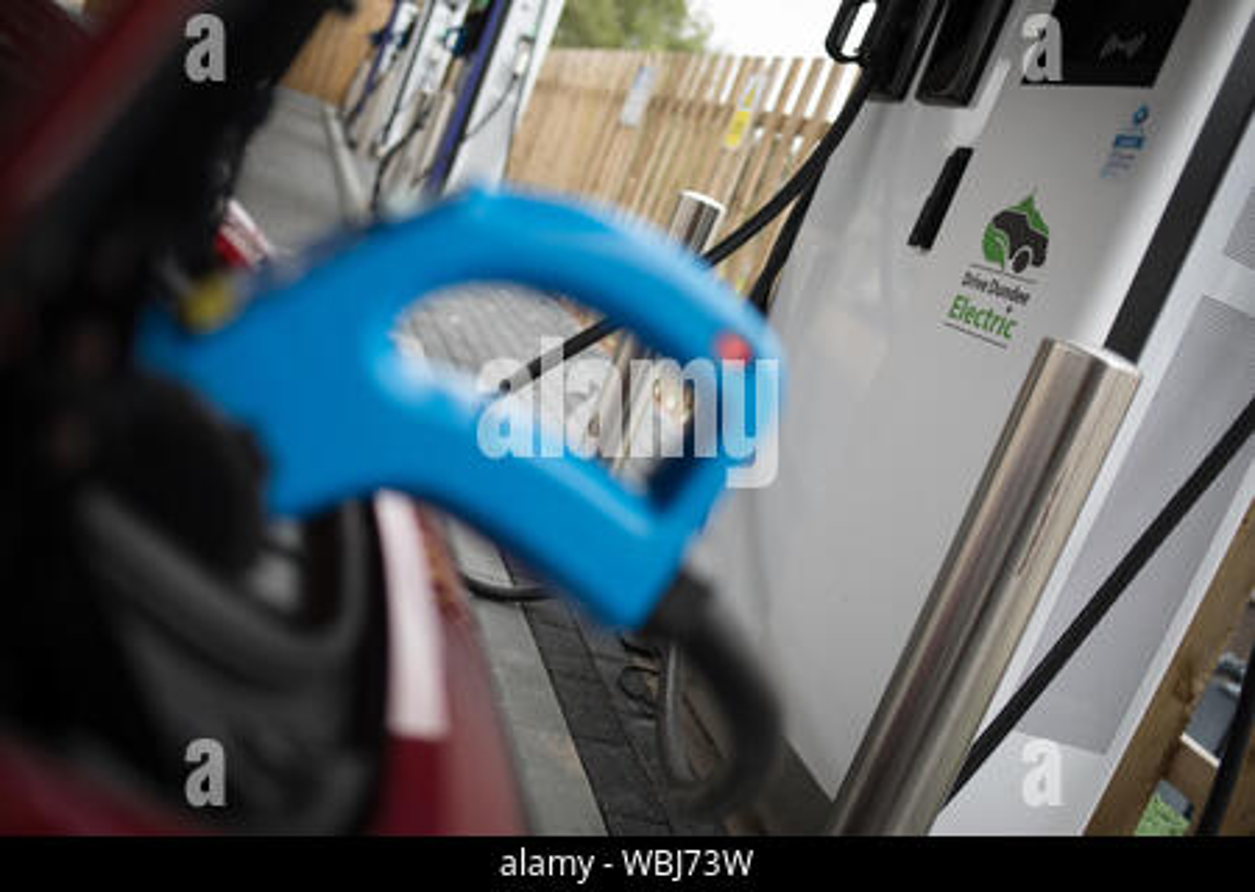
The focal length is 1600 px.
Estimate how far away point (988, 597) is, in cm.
247.8
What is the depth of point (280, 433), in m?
1.665
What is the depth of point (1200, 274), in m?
2.886
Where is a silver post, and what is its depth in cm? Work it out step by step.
Location: (985, 592)
Opposite edges: (868, 832), (1097, 352)
Apparent size = sqrt((1097 - 868)^2 + (832 - 352)^2) = 532 px
Real size ≈ 82.5 cm
Depth = focal length * real size / apparent size = 1600 * 82.5 / 532 = 248.1 cm
